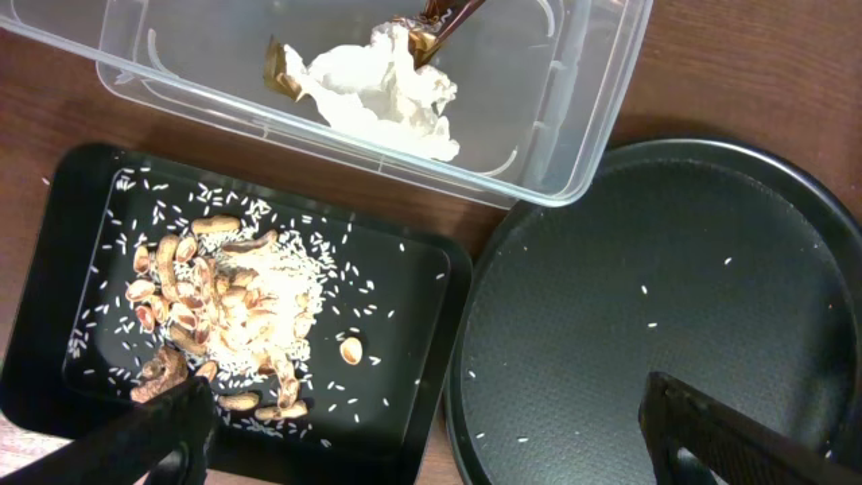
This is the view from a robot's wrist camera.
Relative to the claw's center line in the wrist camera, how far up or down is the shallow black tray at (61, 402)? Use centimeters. Down: 16.0 cm
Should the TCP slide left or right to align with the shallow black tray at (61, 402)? Left
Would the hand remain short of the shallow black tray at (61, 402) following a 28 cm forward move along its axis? No
